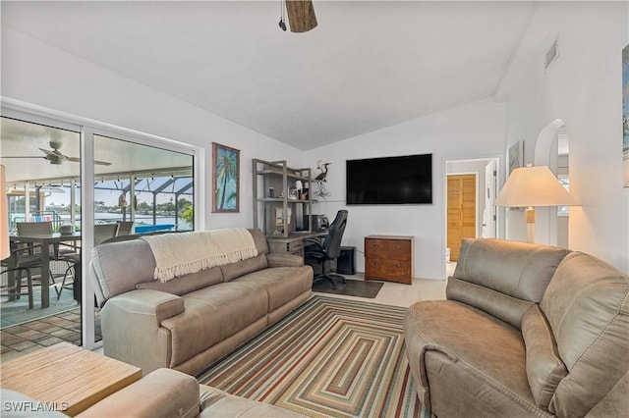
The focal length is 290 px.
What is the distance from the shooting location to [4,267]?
1.99 meters

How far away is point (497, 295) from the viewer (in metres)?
1.92

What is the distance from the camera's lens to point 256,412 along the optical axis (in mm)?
1014

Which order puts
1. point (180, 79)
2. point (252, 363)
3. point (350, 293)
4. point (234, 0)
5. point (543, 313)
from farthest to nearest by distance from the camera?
point (350, 293) → point (180, 79) → point (252, 363) → point (234, 0) → point (543, 313)

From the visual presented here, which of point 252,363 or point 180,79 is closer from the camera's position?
point 252,363

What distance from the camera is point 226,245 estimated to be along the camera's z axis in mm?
3102

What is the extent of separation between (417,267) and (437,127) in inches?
89.4

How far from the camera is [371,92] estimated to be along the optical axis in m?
3.46

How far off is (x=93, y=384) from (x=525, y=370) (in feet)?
5.62

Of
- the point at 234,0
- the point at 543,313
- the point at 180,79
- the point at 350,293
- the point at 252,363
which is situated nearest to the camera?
the point at 543,313

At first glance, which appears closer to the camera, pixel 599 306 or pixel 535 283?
pixel 599 306

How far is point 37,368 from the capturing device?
1.11 metres

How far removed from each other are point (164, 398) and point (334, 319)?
88.7 inches

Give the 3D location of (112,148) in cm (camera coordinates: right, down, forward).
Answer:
(-178, -53, 256)

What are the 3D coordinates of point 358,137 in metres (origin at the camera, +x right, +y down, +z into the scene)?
(0.77, -1.25, 5.11)

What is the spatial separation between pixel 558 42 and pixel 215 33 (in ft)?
8.67

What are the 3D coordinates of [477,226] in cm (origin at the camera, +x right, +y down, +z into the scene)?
(329, 35, 588)

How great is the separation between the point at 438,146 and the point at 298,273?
10.0ft

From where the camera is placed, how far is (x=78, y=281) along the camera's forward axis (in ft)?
7.68

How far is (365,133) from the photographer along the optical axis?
5043mm

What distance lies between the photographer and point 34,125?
208cm

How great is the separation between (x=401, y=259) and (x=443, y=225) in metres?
0.90
